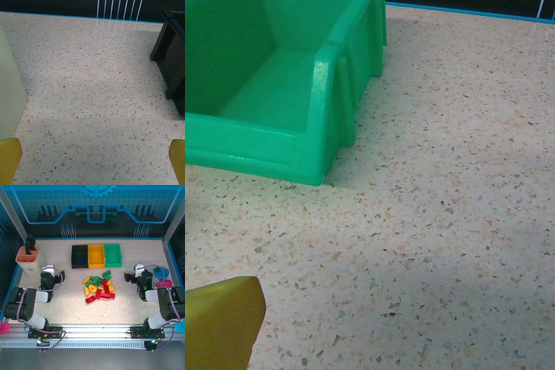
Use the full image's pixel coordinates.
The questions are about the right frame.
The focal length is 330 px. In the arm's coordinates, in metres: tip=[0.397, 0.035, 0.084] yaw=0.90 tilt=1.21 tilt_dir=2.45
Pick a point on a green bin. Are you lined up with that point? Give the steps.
Green bin: pixel (277, 102)
Going straight down, the gripper lands at: (416, 360)
Error right in the picture: about -0.111 m
Error up in the picture: about 0.180 m
Picture right, in the arm's axes = (cos(yaw), sin(yaw)) = (cos(0.90), sin(0.90)) = (0.622, 0.783)
Picture up, in the arm's axes = (-sin(yaw), cos(yaw)) = (-0.783, 0.622)
Move = error right * picture right + error up * picture up = -0.111 * (0.622, 0.783) + 0.180 * (-0.783, 0.622) = (-0.210, 0.025) m
Goal = tip + move = (0.397, 0.035) + (-0.210, 0.025) = (0.187, 0.060) m
Length of the move = sqrt((-0.210)^2 + 0.025^2) = 0.211 m
Lined up (within 0.02 m)? 0.211 >= 0.02, so no
